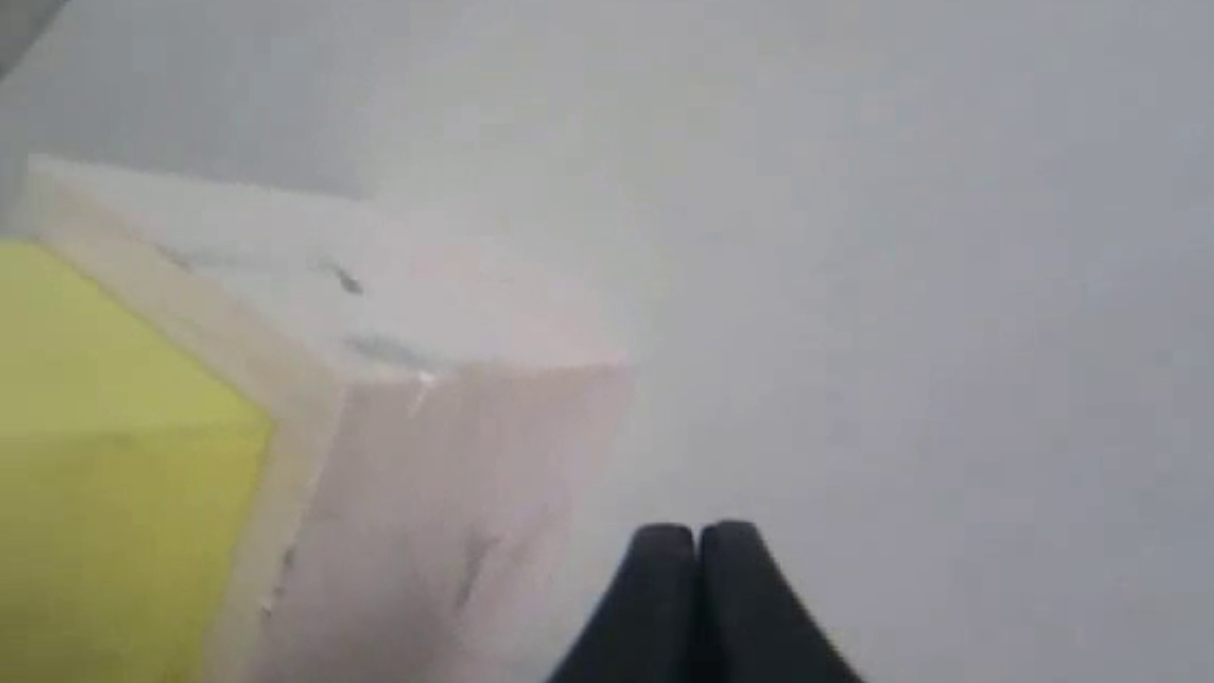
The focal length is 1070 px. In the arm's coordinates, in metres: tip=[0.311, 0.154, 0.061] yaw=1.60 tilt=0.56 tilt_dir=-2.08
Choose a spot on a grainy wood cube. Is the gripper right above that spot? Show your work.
Grainy wood cube: pixel (443, 391)
Spot straight below the gripper: (894, 469)
Error right in the picture ≈ -0.056 m
Error up in the picture ≈ 0.016 m
Picture right, in the arm's axes = (cos(yaw), sin(yaw)) = (cos(1.60), sin(1.60)) = (-0.029, 1.000)
Picture up, in the arm's axes = (-sin(yaw), cos(yaw)) = (-1.000, -0.029)
Move = error right · picture right + error up · picture up = -0.056 · (-0.029, 1.000) + 0.016 · (-1.000, -0.029) = (-0.014, -0.056) m
Target = tip + move = (0.311, 0.154) + (-0.014, -0.056) = (0.297, 0.098) m
Length of the move = √((-0.014)² + (-0.056)²) = 0.058 m
Lined up (within 0.02 m)? 0.058 ≥ 0.02, so no
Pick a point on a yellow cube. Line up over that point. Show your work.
Yellow cube: pixel (131, 452)
Spot straight below the gripper: (894, 469)
Error right in the picture ≈ -0.072 m
Error up in the picture ≈ 0.012 m
Picture right, in the arm's axes = (cos(yaw), sin(yaw)) = (cos(1.60), sin(1.60)) = (-0.029, 1.000)
Picture up, in the arm's axes = (-sin(yaw), cos(yaw)) = (-1.000, -0.029)
Move = error right · picture right + error up · picture up = -0.072 · (-0.029, 1.000) + 0.012 · (-1.000, -0.029) = (-0.010, -0.072) m
Target = tip + move = (0.311, 0.154) + (-0.010, -0.072) = (0.301, 0.082) m
Length of the move = √((-0.010)² + (-0.072)²) = 0.073 m
Already lined up (within 0.02 m)? 0.073 ≥ 0.02, so no
